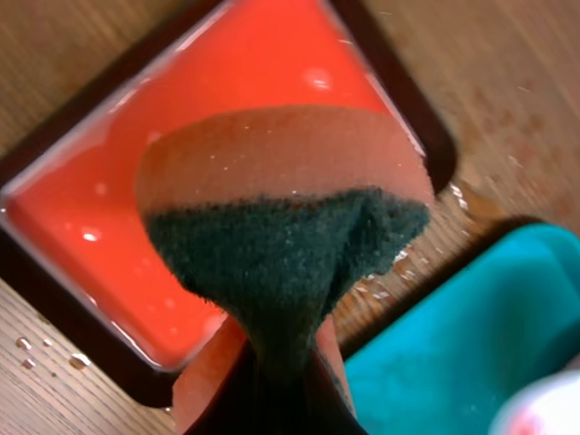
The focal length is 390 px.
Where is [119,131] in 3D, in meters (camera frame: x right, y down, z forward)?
(-0.112, -0.057, 0.253)

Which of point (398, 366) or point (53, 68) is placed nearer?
point (53, 68)

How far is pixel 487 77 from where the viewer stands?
0.29 m

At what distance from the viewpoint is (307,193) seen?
7.5 centimetres

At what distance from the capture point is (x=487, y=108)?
29.7 centimetres

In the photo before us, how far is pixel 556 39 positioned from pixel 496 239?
15.6cm

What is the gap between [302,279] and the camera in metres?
0.08

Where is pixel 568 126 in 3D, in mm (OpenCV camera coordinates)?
(217, -71, 310)

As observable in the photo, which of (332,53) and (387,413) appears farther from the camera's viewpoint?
(387,413)

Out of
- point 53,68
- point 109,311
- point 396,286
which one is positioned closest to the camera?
point 53,68

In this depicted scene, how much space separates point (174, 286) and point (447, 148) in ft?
0.69

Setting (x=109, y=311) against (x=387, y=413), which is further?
(x=387, y=413)

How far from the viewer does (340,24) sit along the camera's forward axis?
26.1 cm

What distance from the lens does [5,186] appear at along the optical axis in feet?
0.81

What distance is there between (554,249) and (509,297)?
0.171 feet

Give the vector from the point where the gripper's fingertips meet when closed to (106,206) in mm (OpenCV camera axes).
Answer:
(-120, -42, 166)

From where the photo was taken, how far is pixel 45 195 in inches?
9.94

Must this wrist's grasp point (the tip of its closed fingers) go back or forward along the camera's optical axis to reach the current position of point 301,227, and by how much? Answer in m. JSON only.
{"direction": "back", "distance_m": 0.022}

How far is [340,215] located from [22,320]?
291 millimetres

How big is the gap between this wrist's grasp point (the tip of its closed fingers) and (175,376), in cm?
22.4

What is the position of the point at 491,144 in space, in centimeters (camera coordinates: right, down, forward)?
(15.3, -5.6, 30.3)

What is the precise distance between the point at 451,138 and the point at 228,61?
15.2cm

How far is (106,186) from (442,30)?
258 millimetres

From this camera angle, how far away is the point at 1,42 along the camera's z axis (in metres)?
0.24

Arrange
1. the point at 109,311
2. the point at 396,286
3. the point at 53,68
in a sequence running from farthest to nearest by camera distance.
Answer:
the point at 396,286
the point at 109,311
the point at 53,68

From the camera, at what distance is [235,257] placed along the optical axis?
0.07 meters

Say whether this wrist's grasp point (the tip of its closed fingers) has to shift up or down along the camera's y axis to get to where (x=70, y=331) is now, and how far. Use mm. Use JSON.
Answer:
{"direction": "down", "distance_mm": 38}
